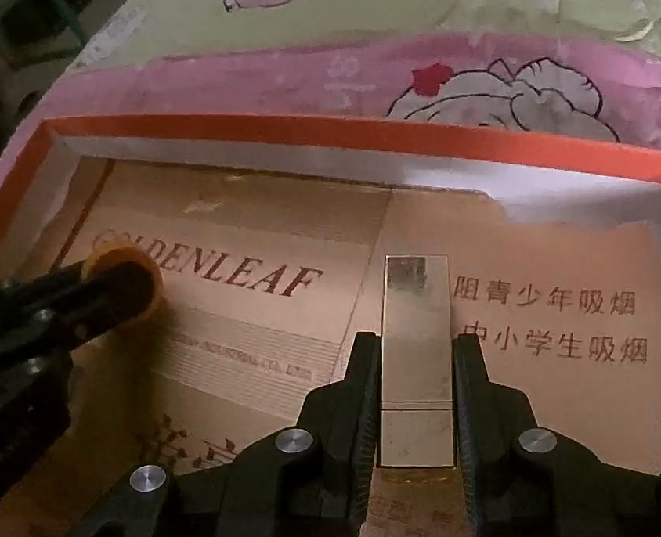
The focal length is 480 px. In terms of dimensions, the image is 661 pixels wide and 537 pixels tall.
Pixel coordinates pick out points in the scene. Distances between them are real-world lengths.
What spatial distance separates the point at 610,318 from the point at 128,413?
0.523 ft

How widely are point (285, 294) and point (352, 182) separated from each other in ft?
0.154

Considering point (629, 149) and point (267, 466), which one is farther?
point (629, 149)

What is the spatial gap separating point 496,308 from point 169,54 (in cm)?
24.5

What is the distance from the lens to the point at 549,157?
12.8 cm

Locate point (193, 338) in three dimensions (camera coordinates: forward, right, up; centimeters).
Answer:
(16.1, -4.7, -2.4)

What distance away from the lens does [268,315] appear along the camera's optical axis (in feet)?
0.518

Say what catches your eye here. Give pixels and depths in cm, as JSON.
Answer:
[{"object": "gold rectangular bottle", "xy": [416, 329], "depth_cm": 11.9}, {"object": "tape roll", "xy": [157, 296], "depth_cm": 16.9}]

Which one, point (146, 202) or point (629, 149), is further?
point (146, 202)

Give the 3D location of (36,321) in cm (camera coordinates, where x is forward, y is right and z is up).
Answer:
(12.5, -8.9, -1.7)

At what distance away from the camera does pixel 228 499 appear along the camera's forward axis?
0.230ft

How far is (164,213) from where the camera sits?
0.638ft

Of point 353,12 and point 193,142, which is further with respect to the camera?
point 353,12

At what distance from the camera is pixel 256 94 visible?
0.219 meters

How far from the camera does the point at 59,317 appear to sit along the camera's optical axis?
132 mm

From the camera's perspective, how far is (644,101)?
0.157 metres

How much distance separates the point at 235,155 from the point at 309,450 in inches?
5.17

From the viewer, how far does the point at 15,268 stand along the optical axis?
21.0cm
